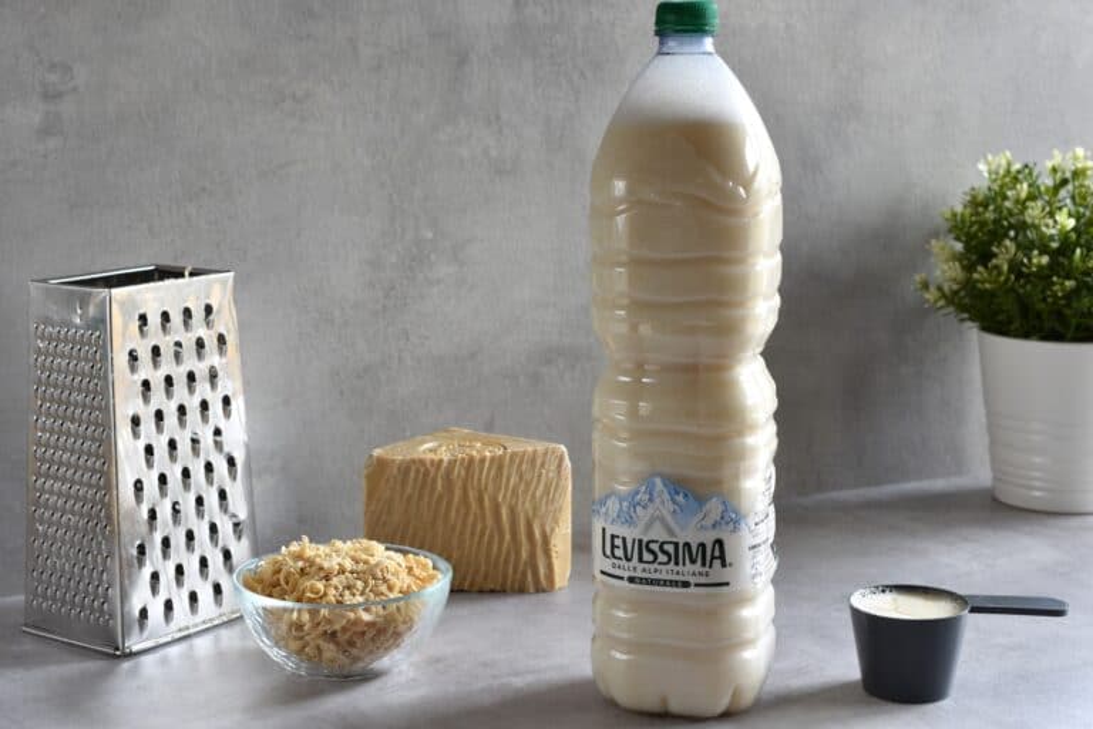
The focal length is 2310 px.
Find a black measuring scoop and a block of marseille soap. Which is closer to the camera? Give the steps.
Black measuring scoop: pixel (921, 637), depth: about 105.9 cm
Block of marseille soap: pixel (476, 507), depth: about 122.4 cm
Comparison: 105.9 < 122.4
Closer to the camera: black measuring scoop
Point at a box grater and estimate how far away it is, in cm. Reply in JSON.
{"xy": [135, 457], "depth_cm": 114.5}
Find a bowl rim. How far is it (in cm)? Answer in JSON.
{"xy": [363, 604], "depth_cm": 108.5}
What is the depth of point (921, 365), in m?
1.471
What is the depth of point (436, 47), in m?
1.288
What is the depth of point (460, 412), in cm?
132.7
